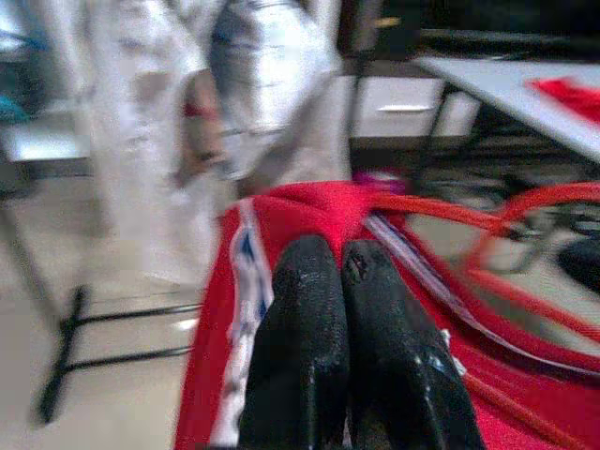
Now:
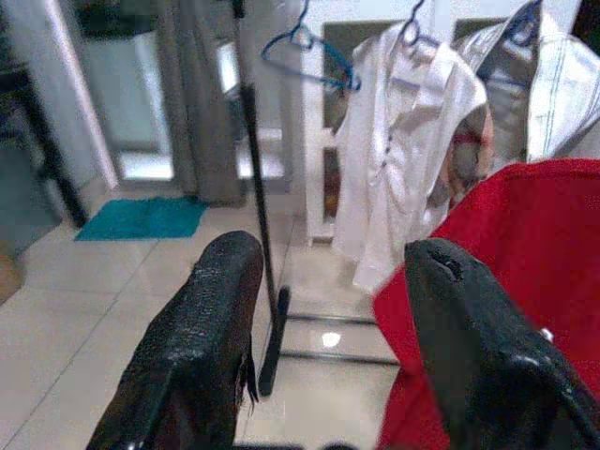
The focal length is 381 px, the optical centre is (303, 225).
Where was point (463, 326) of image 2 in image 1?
on the gripper
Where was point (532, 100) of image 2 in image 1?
[260, 69]
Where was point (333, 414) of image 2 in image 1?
[133, 419]
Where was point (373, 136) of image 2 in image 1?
[117, 111]
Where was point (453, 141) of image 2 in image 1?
[184, 114]
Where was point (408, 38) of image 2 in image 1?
out of view
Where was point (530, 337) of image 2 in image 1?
on the gripper
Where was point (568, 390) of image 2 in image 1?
on the gripper
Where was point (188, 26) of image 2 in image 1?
out of view
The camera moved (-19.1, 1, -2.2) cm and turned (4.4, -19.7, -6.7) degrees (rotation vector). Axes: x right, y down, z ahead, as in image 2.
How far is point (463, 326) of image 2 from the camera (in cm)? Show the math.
Same point in image 1: it moves with the camera, so can't triangulate
Depth ~ 6.8 cm
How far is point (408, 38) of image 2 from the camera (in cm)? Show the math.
Same point in image 1: out of view, so can't triangulate
Depth ~ 62.1 cm
